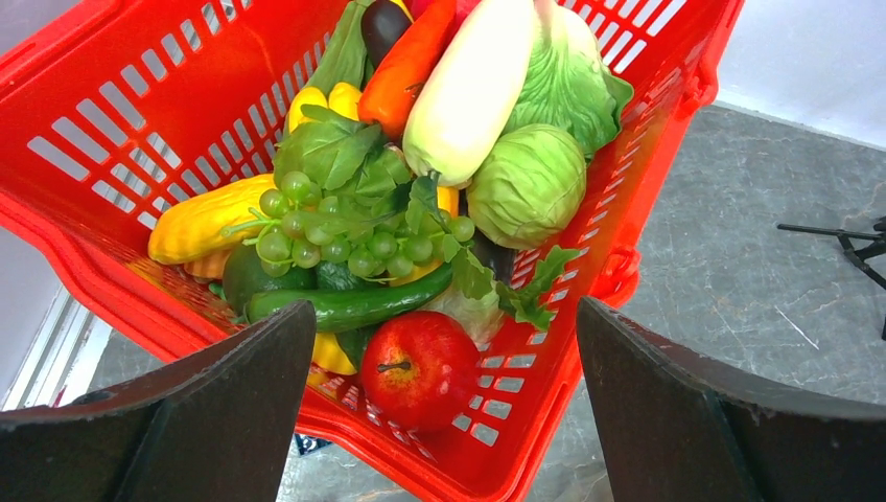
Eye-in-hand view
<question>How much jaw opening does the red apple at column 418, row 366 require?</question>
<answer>0.072 m</answer>
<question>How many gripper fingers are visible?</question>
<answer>Two</answer>
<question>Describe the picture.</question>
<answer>Two black gripper fingers are positioned over a red plastic basket filled with assorted fruits and vegetables, with a grey floor beside it.</answer>
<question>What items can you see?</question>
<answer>Red basket, apple, green grapes, cucumber, cabbage, other vegetables, black gripper fingers</answer>
